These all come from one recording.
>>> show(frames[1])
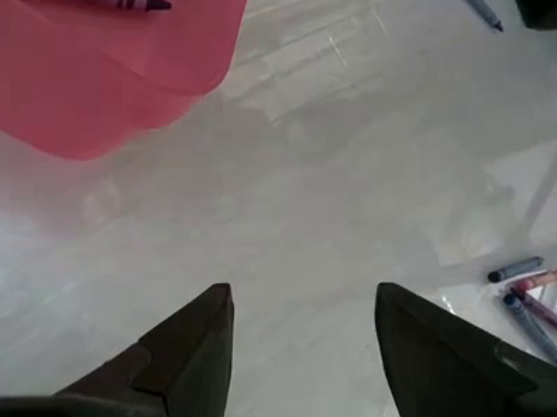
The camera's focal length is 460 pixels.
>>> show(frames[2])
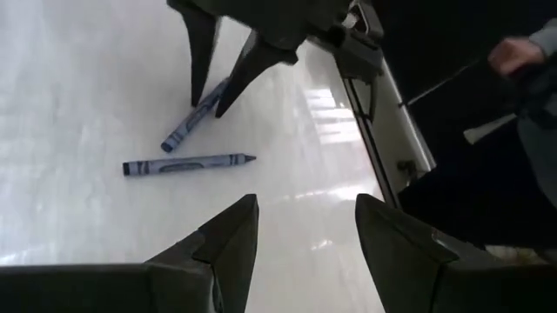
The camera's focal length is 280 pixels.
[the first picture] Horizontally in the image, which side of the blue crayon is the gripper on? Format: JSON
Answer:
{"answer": "left"}
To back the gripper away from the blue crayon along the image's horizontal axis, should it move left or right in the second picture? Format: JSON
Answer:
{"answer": "right"}
